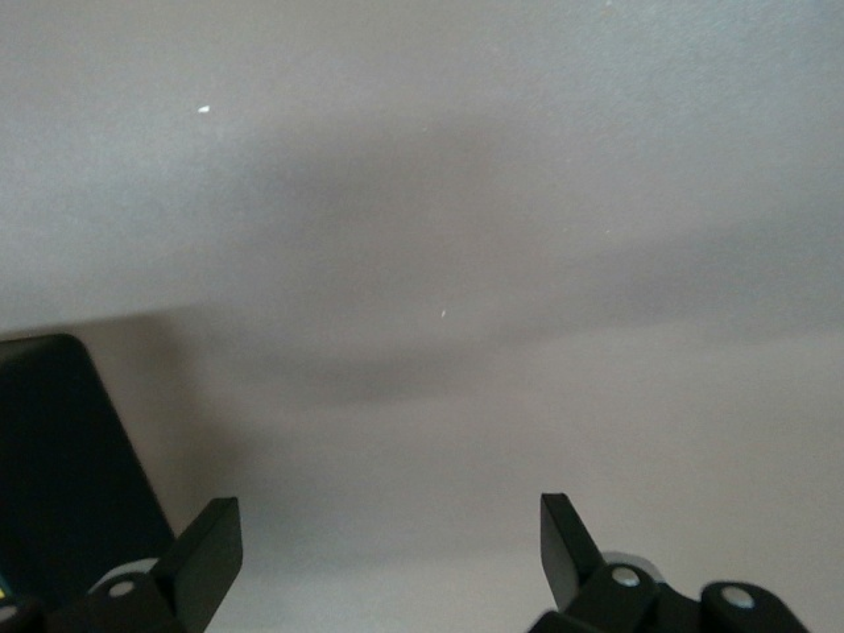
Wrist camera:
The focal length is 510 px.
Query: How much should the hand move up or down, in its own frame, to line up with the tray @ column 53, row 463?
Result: Down 2.8 cm
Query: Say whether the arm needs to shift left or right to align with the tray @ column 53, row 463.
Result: Left
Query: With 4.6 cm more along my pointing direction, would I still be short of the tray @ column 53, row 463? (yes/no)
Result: Yes
